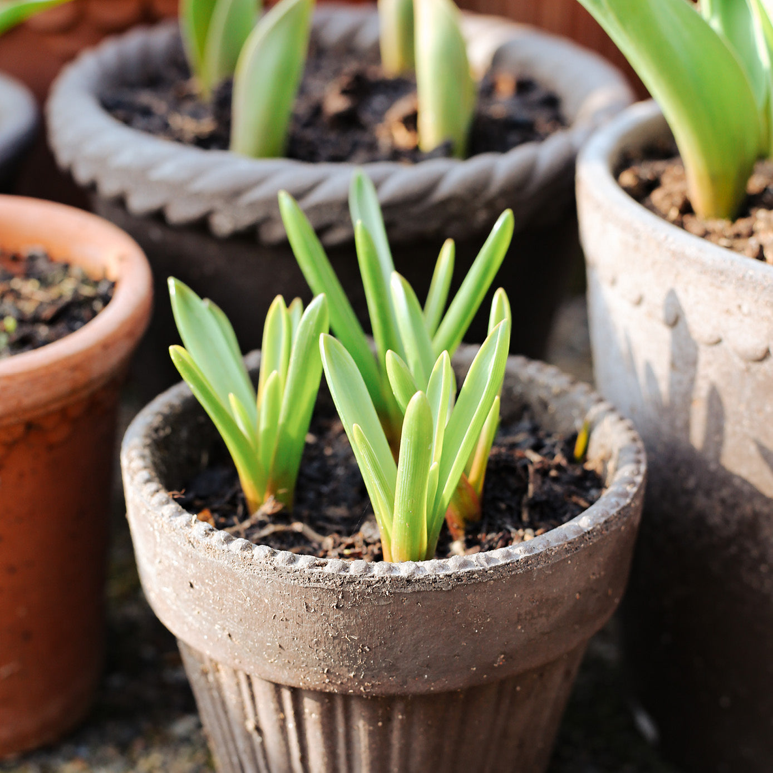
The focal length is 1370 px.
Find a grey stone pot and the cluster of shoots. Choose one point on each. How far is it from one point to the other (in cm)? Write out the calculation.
Grey stone pot: at (418, 200), depth: about 44.7 cm
Cluster of shoots: at (362, 380), depth: about 33.6 cm
Difference across the image: about 6.2 cm
Depth difference = 44.7 - 33.6 = 11.1 cm
Straight-line distance = sqrt(difference across the image^2 + depth difference^2) = sqrt(6.2^2 + 11.1^2) = 12.7 cm
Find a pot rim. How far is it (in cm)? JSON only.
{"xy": [407, 570], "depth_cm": 32.2}
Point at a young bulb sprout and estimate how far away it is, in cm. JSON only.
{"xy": [405, 323], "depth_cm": 35.4}
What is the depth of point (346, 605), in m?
0.323
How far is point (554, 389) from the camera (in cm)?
40.5
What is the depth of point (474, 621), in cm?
32.9
